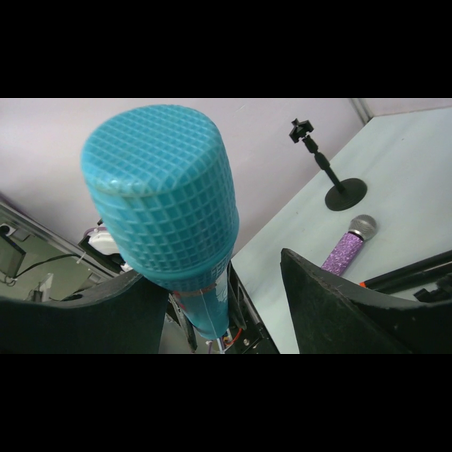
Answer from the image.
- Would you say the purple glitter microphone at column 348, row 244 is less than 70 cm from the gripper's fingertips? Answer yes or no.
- Yes
